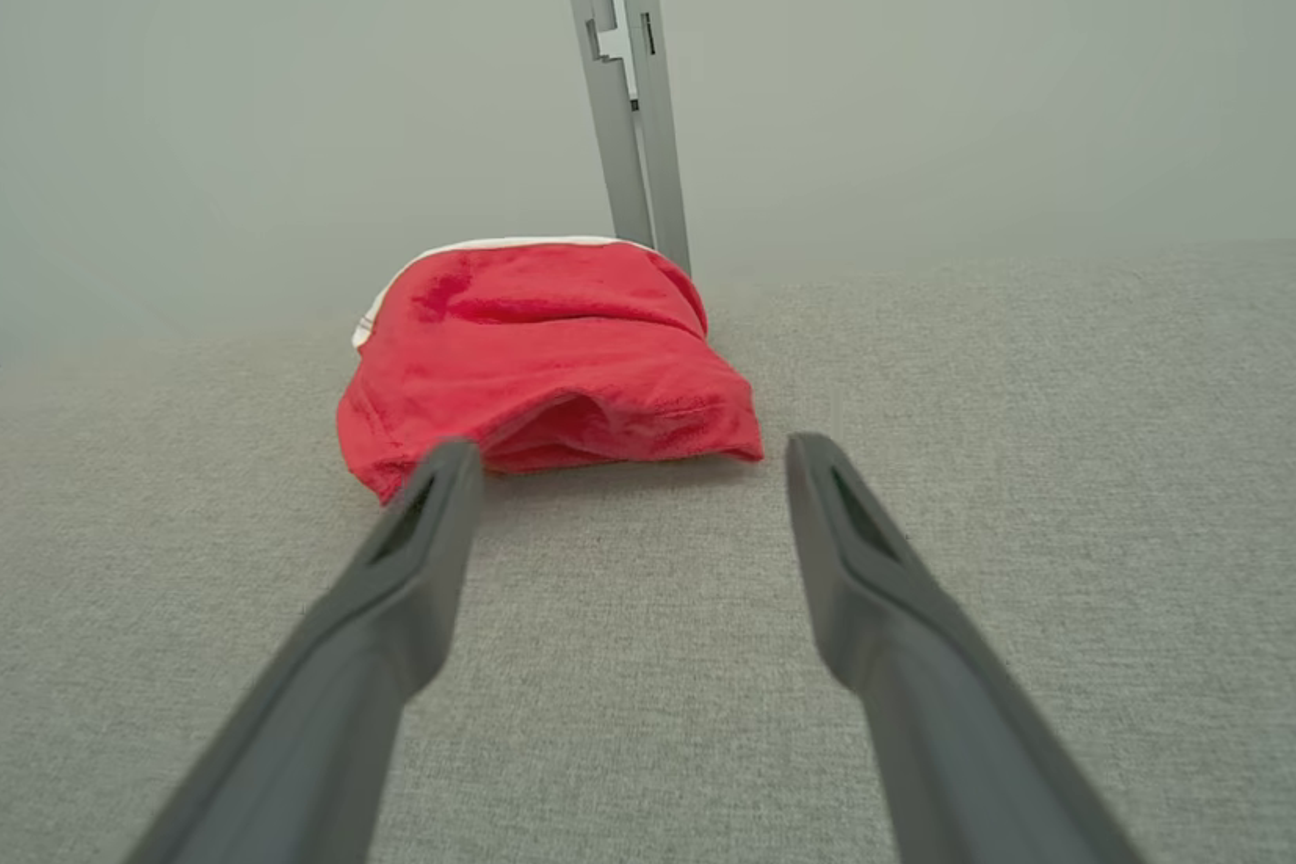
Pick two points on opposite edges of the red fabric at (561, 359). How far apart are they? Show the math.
Real size: about 14.9 cm
Endpoints: (350, 383), (707, 344)
Size in the image = sqrt((707 - 350)^2 + (383 - 344)^2) = 359 px
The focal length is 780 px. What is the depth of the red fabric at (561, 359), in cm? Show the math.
Depth = focal length * real size / size in the image = 780 * 14.9 / 359 = 32.4 cm
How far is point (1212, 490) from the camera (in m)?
0.260
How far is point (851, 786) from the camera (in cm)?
20.0
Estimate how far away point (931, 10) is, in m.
0.636
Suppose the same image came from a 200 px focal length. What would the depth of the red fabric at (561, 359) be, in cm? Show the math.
Depth = focal length * real size / size in the image = 200 * 14.9 / 359 = 8.3 cm
